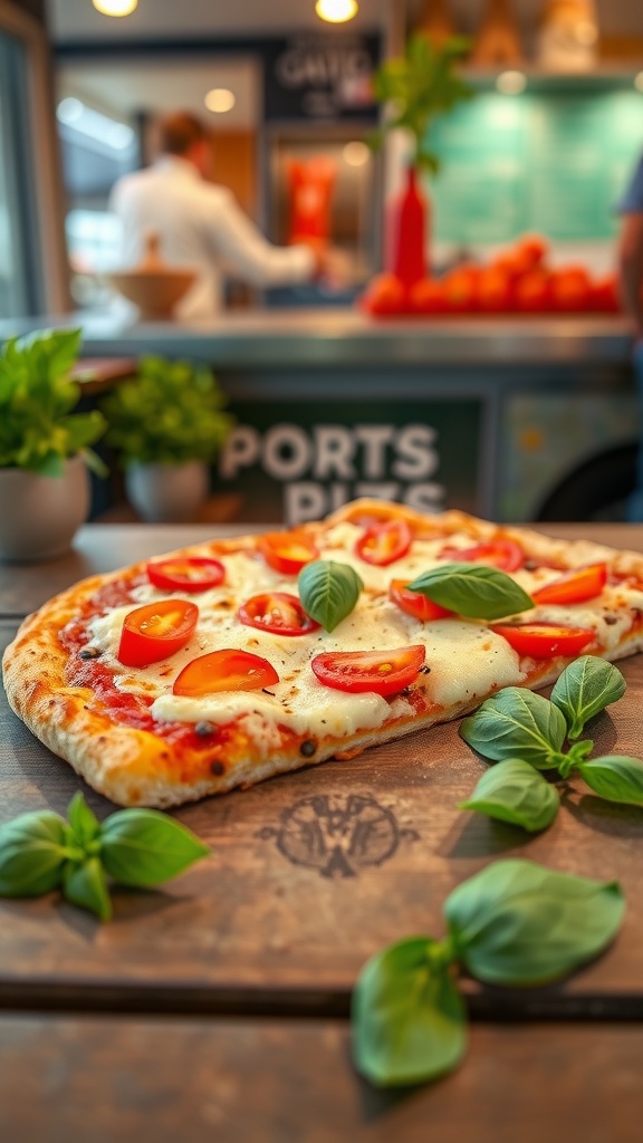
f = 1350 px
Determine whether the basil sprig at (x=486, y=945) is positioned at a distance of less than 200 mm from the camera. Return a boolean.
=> false
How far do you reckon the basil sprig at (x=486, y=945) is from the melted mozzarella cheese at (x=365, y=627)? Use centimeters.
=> approximately 14.2 cm
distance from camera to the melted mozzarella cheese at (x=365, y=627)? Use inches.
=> approximately 20.5 in
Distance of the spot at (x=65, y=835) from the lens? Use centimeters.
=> approximately 44.2 cm
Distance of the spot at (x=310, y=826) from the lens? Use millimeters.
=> approximately 458 mm
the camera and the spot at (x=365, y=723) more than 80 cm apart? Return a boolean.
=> false
